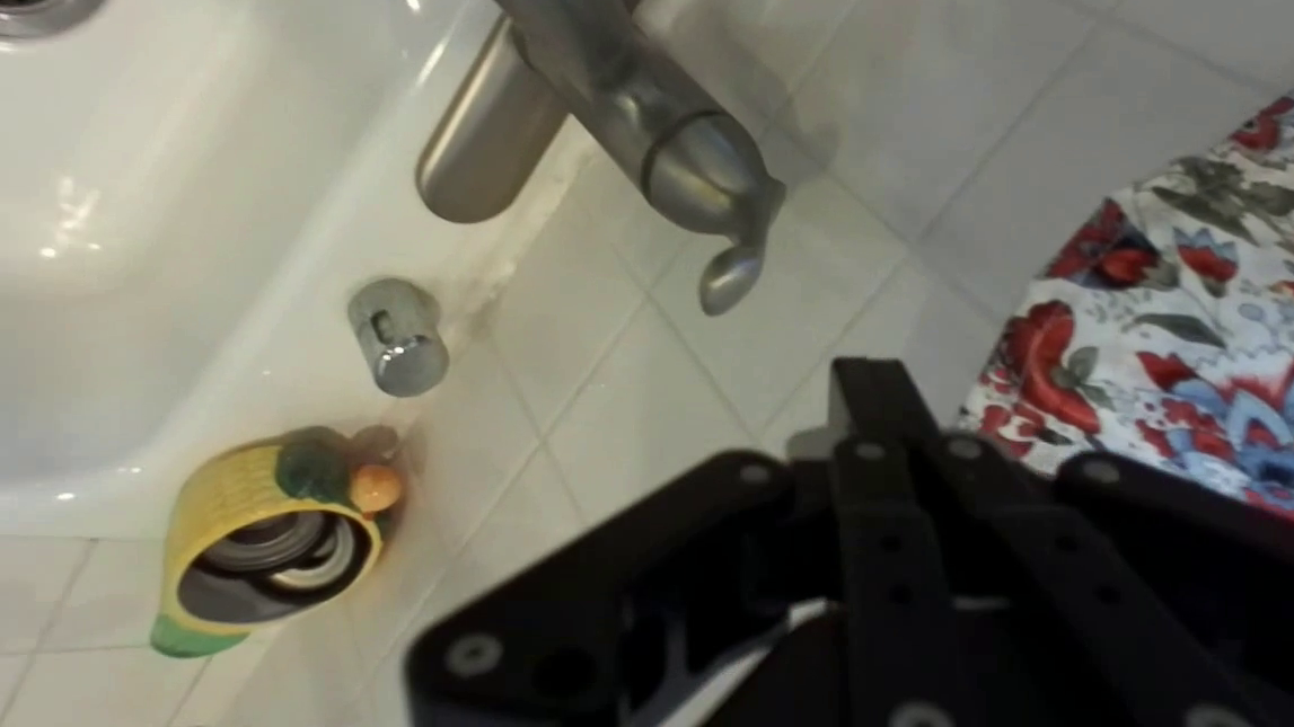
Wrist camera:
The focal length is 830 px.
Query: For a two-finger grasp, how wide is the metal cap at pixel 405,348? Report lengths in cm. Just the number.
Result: 4.6
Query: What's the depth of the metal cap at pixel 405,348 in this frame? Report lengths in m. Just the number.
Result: 0.460
